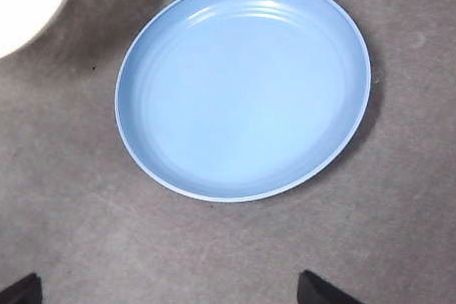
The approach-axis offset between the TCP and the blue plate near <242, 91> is 267 millimeters.
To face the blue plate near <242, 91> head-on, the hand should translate 60 millimeters to the right and 6 millimeters up.
